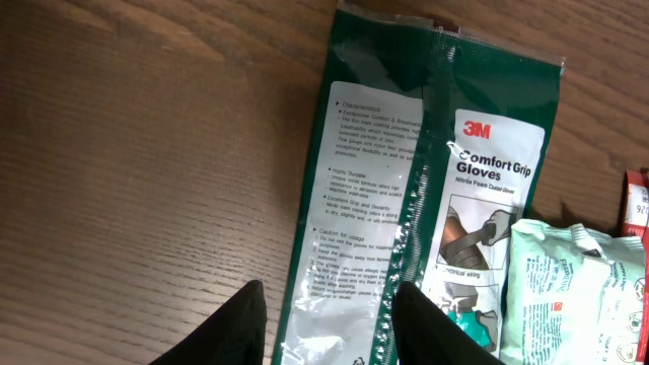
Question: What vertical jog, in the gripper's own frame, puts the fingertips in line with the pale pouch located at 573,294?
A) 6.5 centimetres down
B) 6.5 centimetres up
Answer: A)

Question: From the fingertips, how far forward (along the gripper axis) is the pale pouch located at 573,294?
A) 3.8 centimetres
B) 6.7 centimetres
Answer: B)

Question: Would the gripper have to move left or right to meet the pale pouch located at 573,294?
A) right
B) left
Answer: A)

